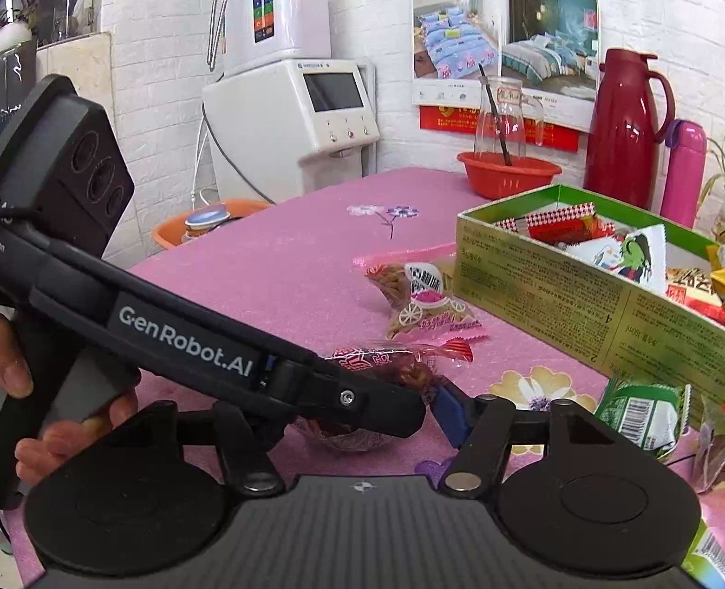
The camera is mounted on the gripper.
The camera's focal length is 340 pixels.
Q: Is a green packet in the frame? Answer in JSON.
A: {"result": true}
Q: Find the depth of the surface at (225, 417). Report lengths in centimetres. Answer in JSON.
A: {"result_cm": 8.2}
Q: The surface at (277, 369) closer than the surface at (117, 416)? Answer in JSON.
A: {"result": true}
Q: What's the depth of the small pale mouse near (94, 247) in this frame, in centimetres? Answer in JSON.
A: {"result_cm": null}
